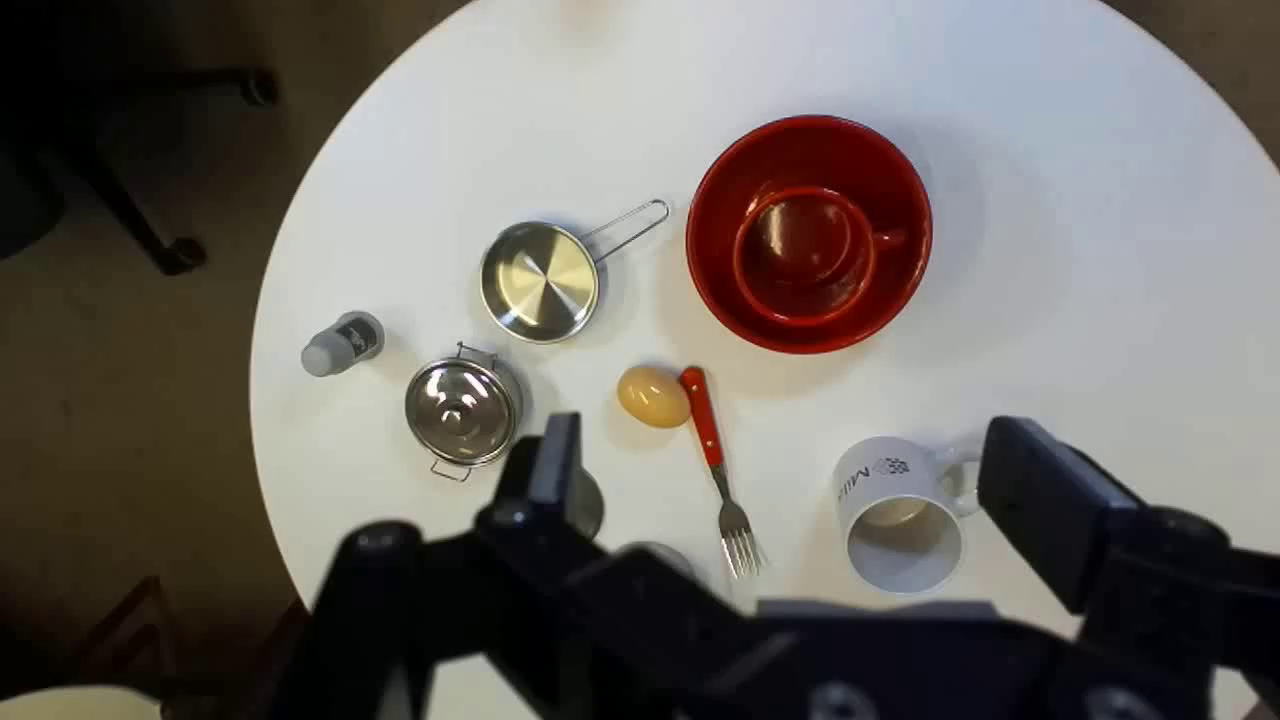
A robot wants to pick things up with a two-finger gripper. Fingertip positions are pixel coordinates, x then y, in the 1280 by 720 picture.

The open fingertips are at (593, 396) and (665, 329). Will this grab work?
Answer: No

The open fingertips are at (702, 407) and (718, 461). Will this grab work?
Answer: No

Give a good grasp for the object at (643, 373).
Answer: [[604, 406], [687, 347]]

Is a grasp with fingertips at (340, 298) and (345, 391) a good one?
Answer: Yes

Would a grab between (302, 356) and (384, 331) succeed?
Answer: Yes

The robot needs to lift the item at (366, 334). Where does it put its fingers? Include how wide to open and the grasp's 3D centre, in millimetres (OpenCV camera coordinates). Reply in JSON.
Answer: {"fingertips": [[328, 315], [362, 373]], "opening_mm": 56, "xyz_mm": [-253, -16, 625]}

